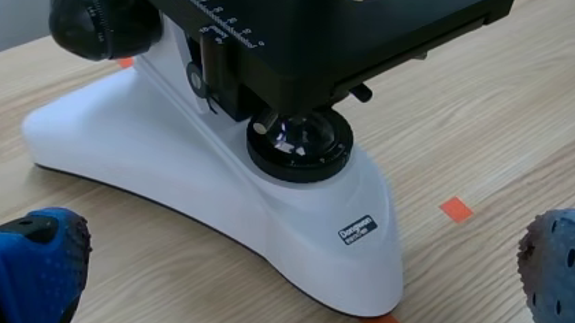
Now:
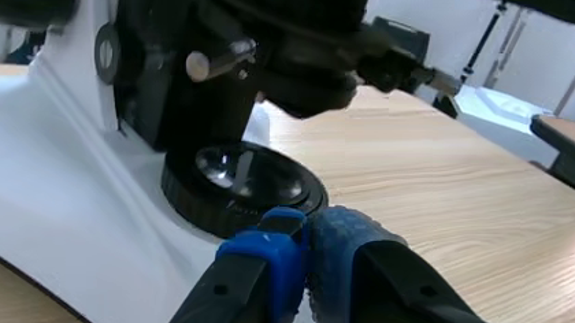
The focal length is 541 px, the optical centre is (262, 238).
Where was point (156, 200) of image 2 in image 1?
[247, 163]
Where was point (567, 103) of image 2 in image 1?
out of view
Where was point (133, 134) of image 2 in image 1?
[220, 110]
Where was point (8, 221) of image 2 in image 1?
[161, 184]
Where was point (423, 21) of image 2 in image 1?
out of view
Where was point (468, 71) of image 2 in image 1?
out of view
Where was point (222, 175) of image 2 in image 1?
[284, 142]
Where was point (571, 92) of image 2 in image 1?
out of view
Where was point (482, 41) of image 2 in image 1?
out of view
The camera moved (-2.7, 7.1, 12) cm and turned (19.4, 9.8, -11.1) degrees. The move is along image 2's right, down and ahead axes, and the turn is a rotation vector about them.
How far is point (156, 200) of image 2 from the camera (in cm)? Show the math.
In image 1: (247, 163)
Lens distortion: small
Corrected for the turn = (247, 163) rotated by (-19.4, -9.8, 11.1) degrees = (149, 337)
Parallax in y = 337 − 200 = 137 px
Pixels from centre = 337 − 238 = 99 px
Depth = (focal length × move down − pixels from centre × move ahead) ÷ parallax = (541 × 7.1 − 99 × 12) ÷ 137 = (3841.1 − 1188) ÷ 137 = 2653.1 ÷ 137 = 19.4 cm
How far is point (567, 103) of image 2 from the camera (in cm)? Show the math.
In image 1: out of view, so can't triangulate
Depth ≈ 285.1 cm
